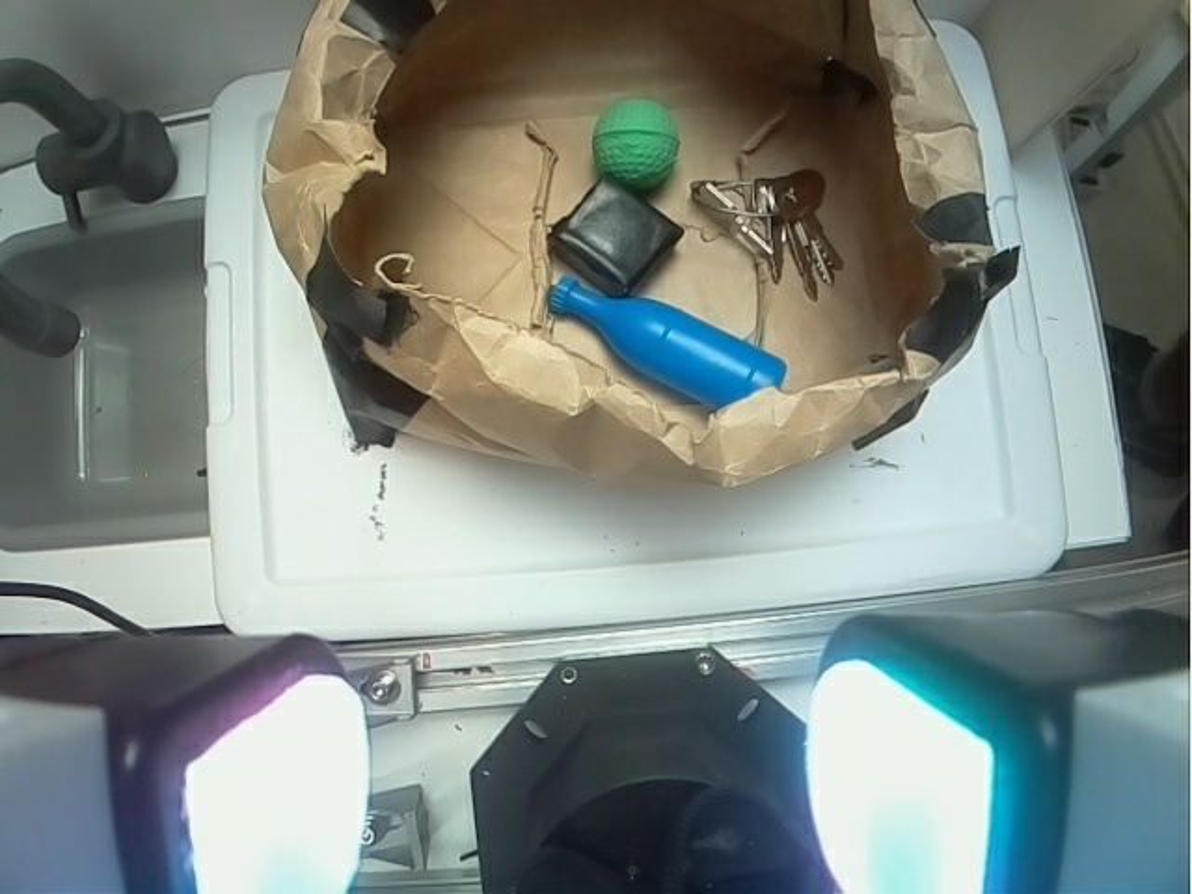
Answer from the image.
What's the distance to the blue bottle from the camera position? A rough figure will do. Tell me briefly. -> It's about 27cm away.
What's the distance to the white lid from the camera position? A rough figure will do. Tell me briefly. -> It's about 29cm away.
What's the distance to the black box from the camera position? A rough figure will do. Tell me briefly. -> It's about 28cm away.
What's the distance to the brown paper basin from the camera position? A rough figure will do. Tell me briefly. -> It's about 18cm away.
What's the distance to the green ball from the camera position? A rough figure will do. Tell me briefly. -> It's about 27cm away.
Is the black box's width under 3cm? (yes/no) -> no
To grasp the green ball, what opening width is needed? A rough figure will do. Tell me briefly. -> 4cm wide.
